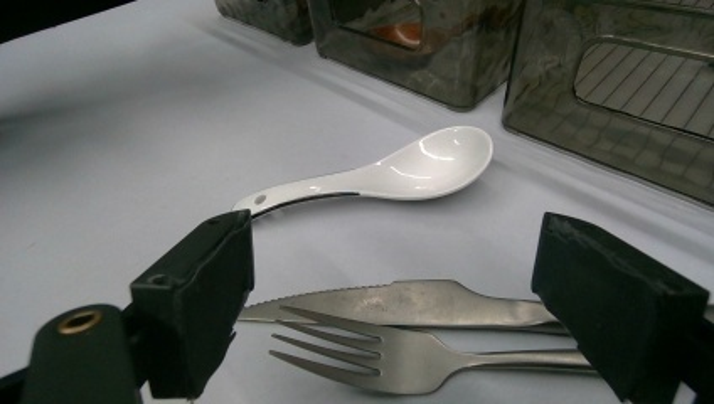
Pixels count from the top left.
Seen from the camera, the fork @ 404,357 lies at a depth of 13 cm.
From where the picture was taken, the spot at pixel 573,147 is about 19 cm away.
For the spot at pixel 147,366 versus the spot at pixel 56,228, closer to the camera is the spot at pixel 147,366.
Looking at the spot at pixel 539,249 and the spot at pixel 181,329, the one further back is the spot at pixel 539,249.
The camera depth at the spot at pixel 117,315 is 6 cm.
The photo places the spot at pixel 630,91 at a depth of 22 cm.
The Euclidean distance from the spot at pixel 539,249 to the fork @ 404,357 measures 7 cm.
